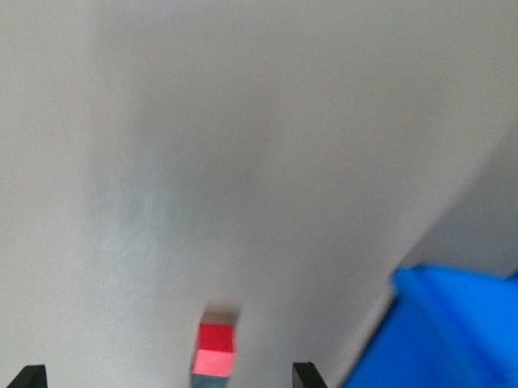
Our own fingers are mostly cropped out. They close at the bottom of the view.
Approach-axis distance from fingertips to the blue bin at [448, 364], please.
approx. 15 cm
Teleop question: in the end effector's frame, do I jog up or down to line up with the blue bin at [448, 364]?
down
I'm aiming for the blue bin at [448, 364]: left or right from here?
right
